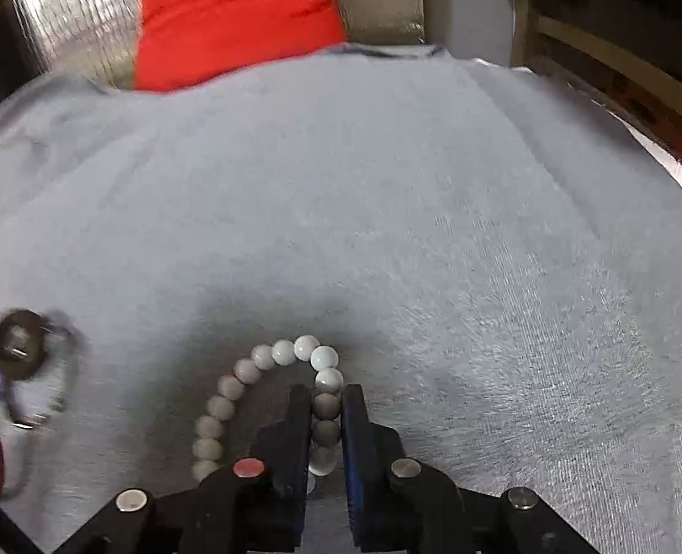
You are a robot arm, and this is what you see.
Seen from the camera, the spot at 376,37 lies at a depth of 28.4 in.
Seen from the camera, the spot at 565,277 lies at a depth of 6.4 in.
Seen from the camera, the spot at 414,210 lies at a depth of 8.0 in.
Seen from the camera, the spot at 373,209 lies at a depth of 8.2 in.
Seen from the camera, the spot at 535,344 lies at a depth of 5.5 in.
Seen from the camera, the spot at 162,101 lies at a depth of 17.3 in.
